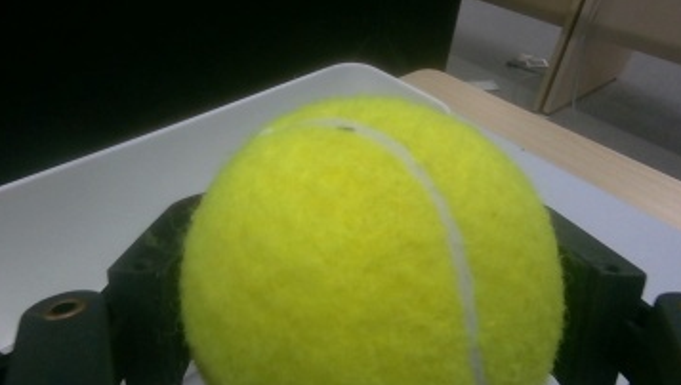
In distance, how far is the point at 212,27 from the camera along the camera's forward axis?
1.133 metres

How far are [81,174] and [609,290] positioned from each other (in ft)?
0.745

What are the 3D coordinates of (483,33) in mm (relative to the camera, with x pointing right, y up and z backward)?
(767, 858, -2264)

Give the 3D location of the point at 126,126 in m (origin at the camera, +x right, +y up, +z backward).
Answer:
(-0.621, 0.192, -1.169)

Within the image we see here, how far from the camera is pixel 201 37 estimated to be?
3.714 ft

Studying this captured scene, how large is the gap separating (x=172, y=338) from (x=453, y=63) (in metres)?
2.117

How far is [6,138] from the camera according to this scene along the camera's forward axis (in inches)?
39.81

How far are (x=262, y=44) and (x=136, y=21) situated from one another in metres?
0.364

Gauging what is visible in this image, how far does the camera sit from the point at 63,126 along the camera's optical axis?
1.071 metres

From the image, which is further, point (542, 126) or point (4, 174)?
point (4, 174)

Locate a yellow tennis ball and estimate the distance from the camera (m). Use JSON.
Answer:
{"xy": [372, 263], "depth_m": 0.043}

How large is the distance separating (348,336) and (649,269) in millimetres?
322

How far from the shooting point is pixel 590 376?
72 mm

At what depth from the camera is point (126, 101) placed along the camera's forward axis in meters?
1.124

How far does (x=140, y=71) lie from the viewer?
3.596 feet

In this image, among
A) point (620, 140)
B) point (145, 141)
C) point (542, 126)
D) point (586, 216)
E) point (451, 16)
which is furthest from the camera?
point (620, 140)

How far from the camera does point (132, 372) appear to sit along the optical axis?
0.068m

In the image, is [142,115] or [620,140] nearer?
[142,115]
